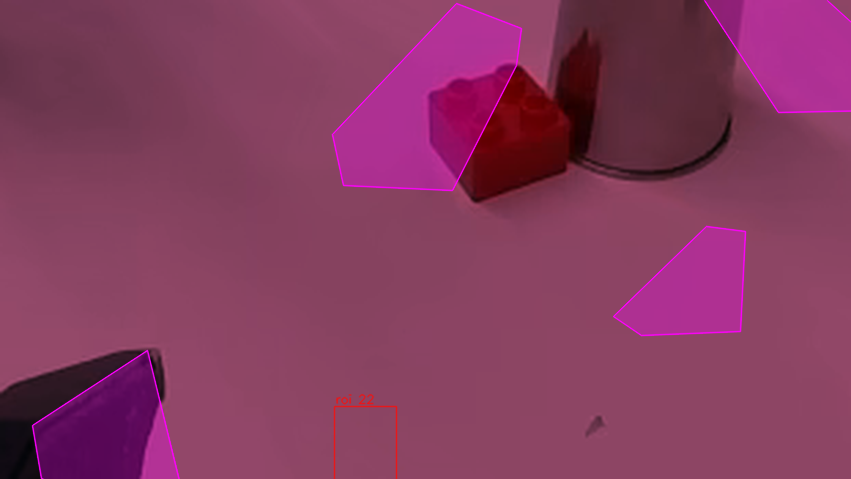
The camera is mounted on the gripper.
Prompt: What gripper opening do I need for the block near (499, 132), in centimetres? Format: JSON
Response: {"answer_cm": 3.8}

